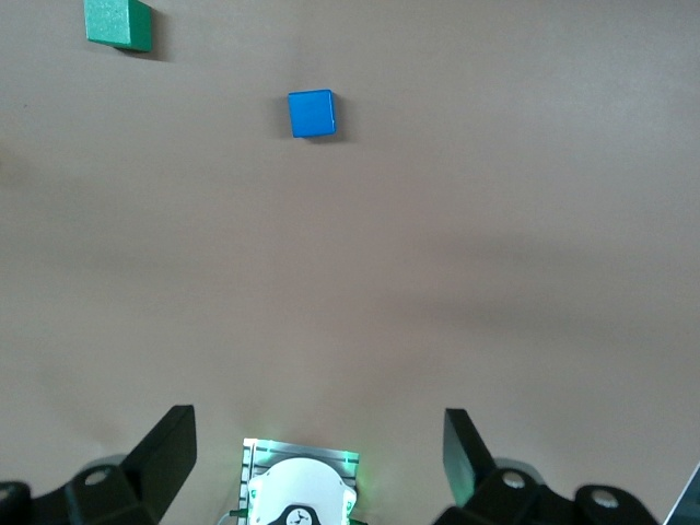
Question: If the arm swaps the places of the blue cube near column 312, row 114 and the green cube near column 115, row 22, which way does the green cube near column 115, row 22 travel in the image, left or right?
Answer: right

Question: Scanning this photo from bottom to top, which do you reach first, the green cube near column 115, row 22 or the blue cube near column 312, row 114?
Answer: the blue cube

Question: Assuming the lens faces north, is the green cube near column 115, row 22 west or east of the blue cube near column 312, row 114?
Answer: west

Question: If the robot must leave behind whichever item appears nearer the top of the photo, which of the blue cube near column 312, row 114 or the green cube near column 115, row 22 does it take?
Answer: the blue cube

